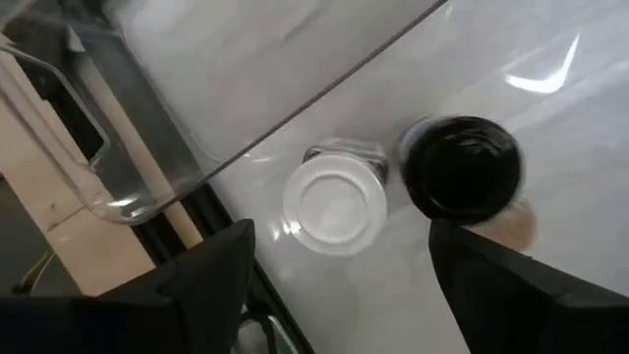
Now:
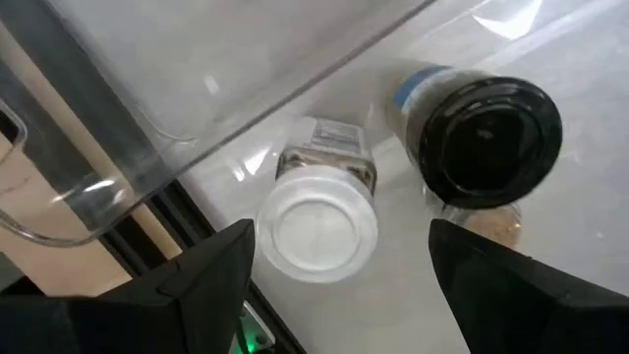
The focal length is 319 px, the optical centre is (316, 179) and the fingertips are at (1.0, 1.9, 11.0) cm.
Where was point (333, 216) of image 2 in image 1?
[348, 190]
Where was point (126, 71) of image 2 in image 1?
[187, 107]
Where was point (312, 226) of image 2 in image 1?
[329, 198]
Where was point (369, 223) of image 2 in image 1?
[380, 202]
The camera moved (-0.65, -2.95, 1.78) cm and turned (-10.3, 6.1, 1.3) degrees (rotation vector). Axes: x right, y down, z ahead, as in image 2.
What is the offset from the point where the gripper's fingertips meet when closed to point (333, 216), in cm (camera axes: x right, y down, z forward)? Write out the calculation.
In image 1: (348, 190)
Lens distortion: small
Corrected for the turn = (348, 190) rotated by (10.3, -6.1, -1.3) degrees = (314, 132)
Parallax in y = 132 - 216 = -84 px
Pixels from centre = 132 - 179 = -47 px
Depth = (focal length × move down - pixels from centre × move ahead) / parallax = (319 × (-2.95) - (-47) × 1.78) / (-84) = (-941.05 - (-83.66)) / (-84) = -857.39 / (-84) = 10.2 cm
Right of the camera = (x - centre x) × depth / focal length = (333 - 316) × 10.2 / 319 = 0.5 cm
Down from the camera = (y - centre y) × depth / focal length = (216 - 179) × 10.2 / 319 = 1.2 cm
Offset = (right, down, depth) - fingertips = (0.5, 1.2, 10.2) - (1.0, 1.9, 11.0) = (-0.5, -0.7, -0.8) cm
Would the fingertips close on that exact spot? yes
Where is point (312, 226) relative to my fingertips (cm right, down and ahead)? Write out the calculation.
In image 1: (329, 198)
Lens distortion: small
Corrected for the turn = (329, 198) rotated by (10.3, -6.1, -1.3) degrees = (295, 140)
Parallax in y = 140 - 226 = -86 px
Pixels from centre = 140 - 179 = -39 px
Depth = (focal length × move down - pixels from centre × move ahead) / parallax = (319 × (-2.95) - (-39) × 1.78) / (-86) = (-941.05 - (-69.42)) / (-86) = -871.63 / (-86) = 10.1 cm
Right of the camera = (x - centre x) × depth / focal length = (312 - 316) × 10.1 / 319 = -0.1 cm
Down from the camera = (y - centre y) × depth / focal length = (226 - 179) × 10.1 / 319 = 1.5 cm
Offset = (right, down, depth) - fingertips = (-0.1, 1.5, 10.1) - (1.0, 1.9, 11.0) = (-1.1, -0.4, -0.9) cm
Would the fingertips close on that exact spot? yes
